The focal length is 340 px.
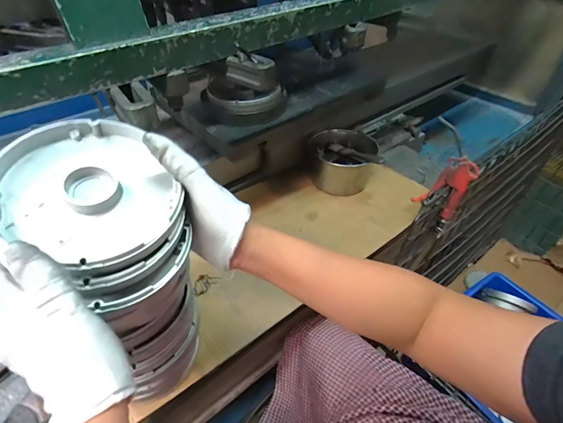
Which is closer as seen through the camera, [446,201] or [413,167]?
[446,201]

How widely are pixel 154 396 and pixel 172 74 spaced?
38.7cm

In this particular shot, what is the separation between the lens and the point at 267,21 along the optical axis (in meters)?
0.396

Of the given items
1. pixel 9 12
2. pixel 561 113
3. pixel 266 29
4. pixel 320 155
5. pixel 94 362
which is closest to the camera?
pixel 94 362

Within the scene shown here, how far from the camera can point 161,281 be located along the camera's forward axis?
278mm

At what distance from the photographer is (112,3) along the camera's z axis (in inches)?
12.07

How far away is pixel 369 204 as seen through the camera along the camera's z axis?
0.736m

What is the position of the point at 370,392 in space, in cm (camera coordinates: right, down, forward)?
(14.0, 28.3, 52.6)

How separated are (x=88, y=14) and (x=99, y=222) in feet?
0.619

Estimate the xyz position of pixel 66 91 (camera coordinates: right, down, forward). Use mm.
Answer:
(-196, -109, 306)

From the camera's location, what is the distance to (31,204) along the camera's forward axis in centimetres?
25.8

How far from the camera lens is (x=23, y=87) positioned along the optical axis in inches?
11.25

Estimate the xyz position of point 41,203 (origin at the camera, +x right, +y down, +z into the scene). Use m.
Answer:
(-0.187, -0.006, 0.261)

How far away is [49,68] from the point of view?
0.951 ft

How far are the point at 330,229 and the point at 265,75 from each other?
0.363 m

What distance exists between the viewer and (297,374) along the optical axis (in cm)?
67.1

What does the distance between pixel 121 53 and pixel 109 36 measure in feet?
0.054

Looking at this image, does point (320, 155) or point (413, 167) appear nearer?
point (320, 155)

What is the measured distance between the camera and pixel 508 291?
1019mm

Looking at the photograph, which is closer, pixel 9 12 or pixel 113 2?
pixel 113 2

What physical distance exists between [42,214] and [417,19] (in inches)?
22.40

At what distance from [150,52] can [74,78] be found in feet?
0.245

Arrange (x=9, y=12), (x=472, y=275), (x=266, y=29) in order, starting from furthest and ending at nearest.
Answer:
(x=472, y=275)
(x=9, y=12)
(x=266, y=29)
